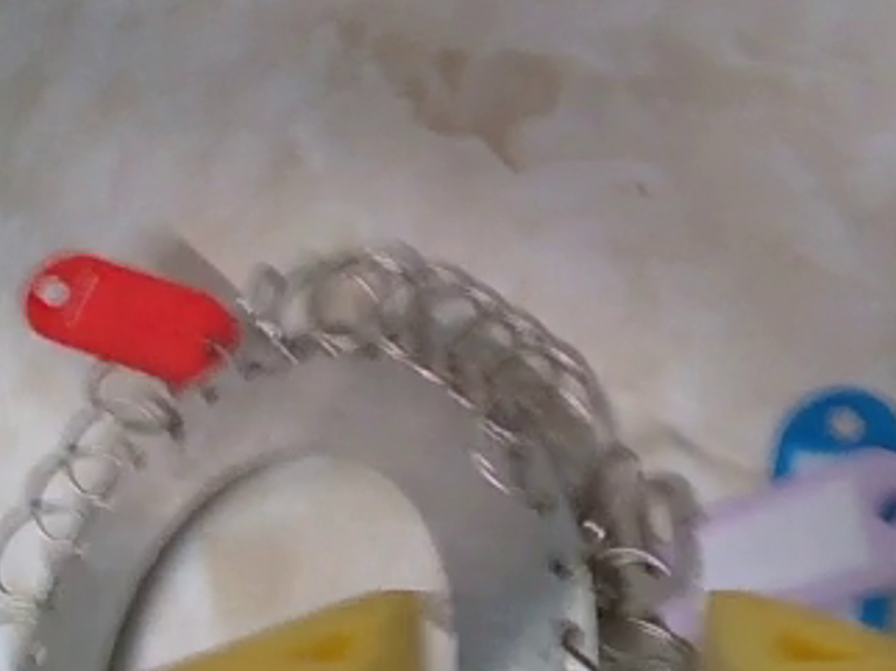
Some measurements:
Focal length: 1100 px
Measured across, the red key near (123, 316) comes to 2.2 cm.
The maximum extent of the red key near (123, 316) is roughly 5.1 cm.
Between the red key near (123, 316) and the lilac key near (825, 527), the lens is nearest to the lilac key.
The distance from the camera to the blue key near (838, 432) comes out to 18.2 cm.
